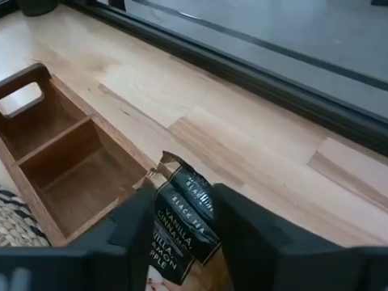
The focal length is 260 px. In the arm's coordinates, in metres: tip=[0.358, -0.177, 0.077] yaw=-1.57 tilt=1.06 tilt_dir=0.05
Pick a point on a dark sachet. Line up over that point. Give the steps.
Dark sachet: pixel (177, 214)
Where the gripper would land: (184, 213)
Offset right in the picture ≈ -0.004 m
Offset up in the picture ≈ -0.001 m
Picture right, in the arm's axes = (cos(yaw), sin(yaw)) = (cos(-1.57), sin(-1.57)) = (0.001, -1.000)
Picture up, in the arm's axes = (-sin(yaw), cos(yaw)) = (1.000, 0.001)
Move = offset right × picture right + offset up × picture up = -0.004 × (0.001, -1.000) + (-0.001) × (1.000, 0.001) = (-0.001, 0.004) m
Target = tip + move = (0.358, -0.177) + (-0.001, 0.004) = (0.357, -0.173) m
Length of the move = √((-0.001)² + 0.004²) = 0.004 m
Lined up before moving (within 0.02 m)? 0.004 < 0.02, so yes
